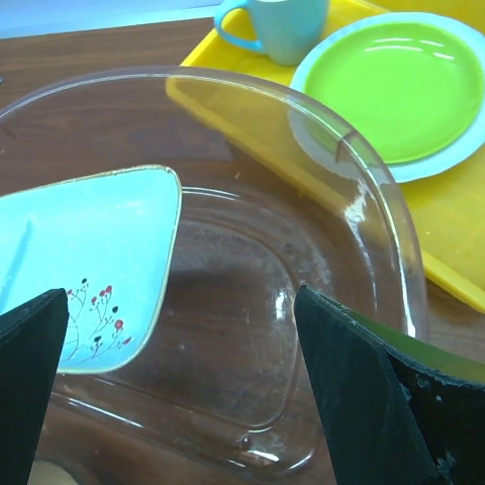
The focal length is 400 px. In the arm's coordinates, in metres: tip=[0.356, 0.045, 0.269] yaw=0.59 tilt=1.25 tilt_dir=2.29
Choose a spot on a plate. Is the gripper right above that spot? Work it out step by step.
Plate: at (55, 258)
Spot straight below the gripper: (274, 354)
Gap right in the picture ~ -0.127 m
Gap up in the picture ~ 0.056 m
Picture right, in the arm's axes = (cos(yaw), sin(yaw)) = (cos(0.59), sin(0.59)) = (0.831, 0.556)
Picture up, in the arm's axes = (-sin(yaw), cos(yaw)) = (-0.556, 0.831)
Move = gap right * picture right + gap up * picture up = -0.127 * (0.831, 0.556) + 0.056 * (-0.556, 0.831) = (-0.137, -0.024) m
New position = tip + move = (0.356, 0.045) + (-0.137, -0.024) = (0.219, 0.021) m
Distance to move = sqrt((-0.137)**2 + (-0.024)**2) = 0.139 m
Lined up (within 0.02 m)? 0.139 >= 0.02, so no
